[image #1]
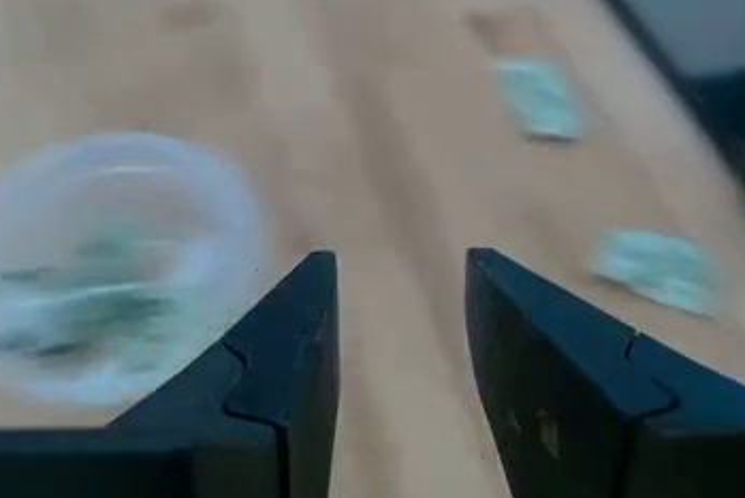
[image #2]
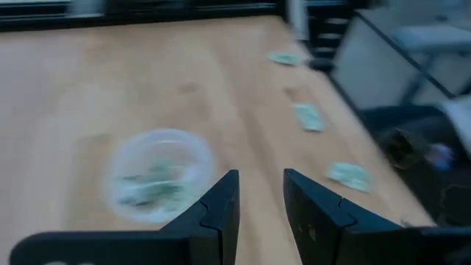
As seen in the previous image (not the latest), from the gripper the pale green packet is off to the right.
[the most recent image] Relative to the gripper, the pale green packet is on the right.
